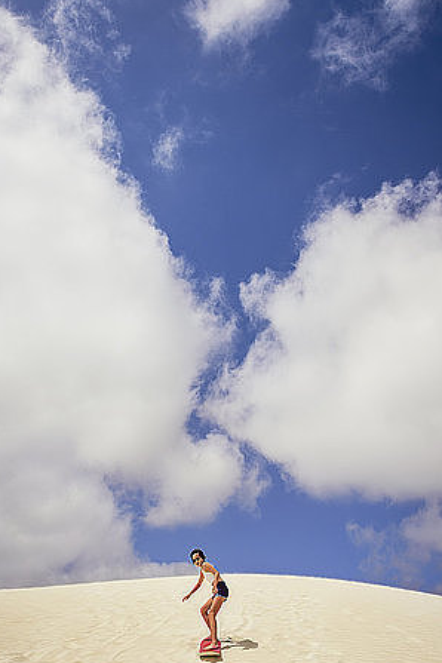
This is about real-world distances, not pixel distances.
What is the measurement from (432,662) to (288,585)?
35.9 ft

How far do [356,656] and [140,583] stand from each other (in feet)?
46.4

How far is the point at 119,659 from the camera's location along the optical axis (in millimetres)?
14366

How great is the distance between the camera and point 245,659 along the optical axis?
548 inches

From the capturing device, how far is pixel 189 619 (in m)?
18.3

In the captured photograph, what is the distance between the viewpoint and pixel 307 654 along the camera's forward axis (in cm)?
1459

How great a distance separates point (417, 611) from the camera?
21.3 metres

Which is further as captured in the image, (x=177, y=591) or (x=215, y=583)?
(x=177, y=591)

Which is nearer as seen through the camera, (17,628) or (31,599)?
(17,628)

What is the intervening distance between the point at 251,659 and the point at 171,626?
4.34 metres

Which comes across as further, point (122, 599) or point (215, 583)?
point (122, 599)

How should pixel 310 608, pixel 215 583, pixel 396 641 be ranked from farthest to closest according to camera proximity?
1. pixel 310 608
2. pixel 396 641
3. pixel 215 583

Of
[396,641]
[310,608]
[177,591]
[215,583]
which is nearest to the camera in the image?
[215,583]

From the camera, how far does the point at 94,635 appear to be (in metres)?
16.6

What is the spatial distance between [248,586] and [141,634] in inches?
355

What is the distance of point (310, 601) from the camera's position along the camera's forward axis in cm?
2123

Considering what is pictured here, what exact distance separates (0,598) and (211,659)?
1267 cm

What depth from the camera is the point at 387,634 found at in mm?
17221

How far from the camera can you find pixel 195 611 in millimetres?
19486

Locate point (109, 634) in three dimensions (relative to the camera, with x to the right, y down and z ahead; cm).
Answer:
(-343, 927, 1679)

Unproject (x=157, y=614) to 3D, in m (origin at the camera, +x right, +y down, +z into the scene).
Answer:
(-2.20, 9.87, 19.05)

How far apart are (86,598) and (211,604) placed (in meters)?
10.8

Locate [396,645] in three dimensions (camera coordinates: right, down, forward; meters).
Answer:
(5.10, 9.14, 15.98)
